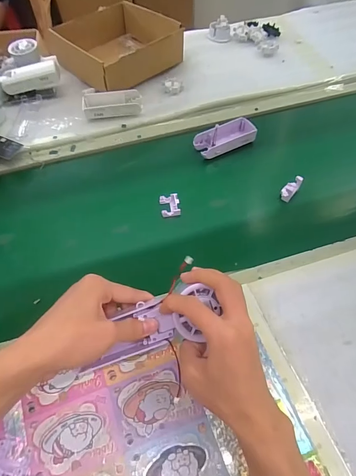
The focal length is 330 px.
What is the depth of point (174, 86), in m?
0.654
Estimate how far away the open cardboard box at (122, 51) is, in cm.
69.7
